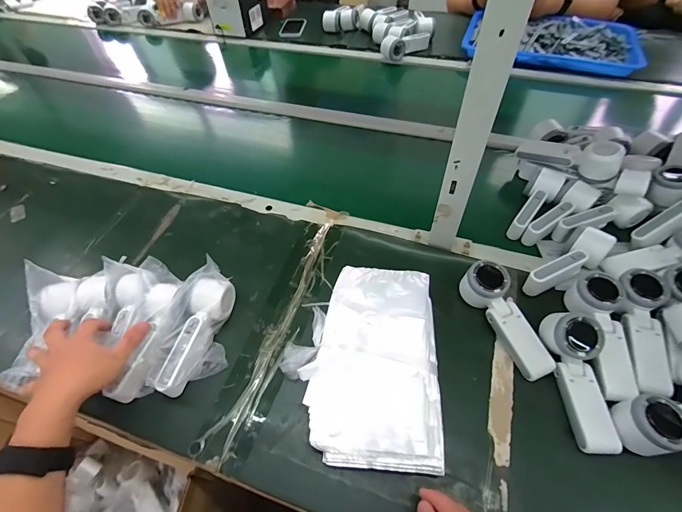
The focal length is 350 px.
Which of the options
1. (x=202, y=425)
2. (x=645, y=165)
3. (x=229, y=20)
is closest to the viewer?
(x=202, y=425)

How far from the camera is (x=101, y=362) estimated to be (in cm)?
39.8

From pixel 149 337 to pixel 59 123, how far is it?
156.9cm

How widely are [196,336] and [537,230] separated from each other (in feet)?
1.822

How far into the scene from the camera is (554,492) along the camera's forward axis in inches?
18.27

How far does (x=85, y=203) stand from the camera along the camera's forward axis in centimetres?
69.6

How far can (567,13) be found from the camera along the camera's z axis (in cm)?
108.9

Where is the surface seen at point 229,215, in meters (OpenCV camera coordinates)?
(-0.212, -0.076, 0.657)

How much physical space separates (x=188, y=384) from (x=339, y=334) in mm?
219

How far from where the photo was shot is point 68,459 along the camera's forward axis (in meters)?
0.354

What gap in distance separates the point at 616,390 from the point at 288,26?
1.381 meters

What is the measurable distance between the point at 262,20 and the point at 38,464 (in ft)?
4.418

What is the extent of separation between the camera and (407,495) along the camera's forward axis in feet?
1.302

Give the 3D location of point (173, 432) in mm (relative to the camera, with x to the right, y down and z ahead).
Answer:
(-215, 227, 445)

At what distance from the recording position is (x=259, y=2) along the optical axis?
3.898ft

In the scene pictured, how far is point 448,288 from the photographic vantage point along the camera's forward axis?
546 millimetres

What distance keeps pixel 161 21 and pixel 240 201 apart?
3.333 feet

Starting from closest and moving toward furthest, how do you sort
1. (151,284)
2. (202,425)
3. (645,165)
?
1. (202,425)
2. (151,284)
3. (645,165)

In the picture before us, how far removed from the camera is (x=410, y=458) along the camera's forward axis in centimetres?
38.5

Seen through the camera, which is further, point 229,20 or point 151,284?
point 229,20

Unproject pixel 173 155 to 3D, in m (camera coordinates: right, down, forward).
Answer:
(-0.899, -0.536, 1.861)

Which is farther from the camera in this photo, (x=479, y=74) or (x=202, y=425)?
(x=202, y=425)
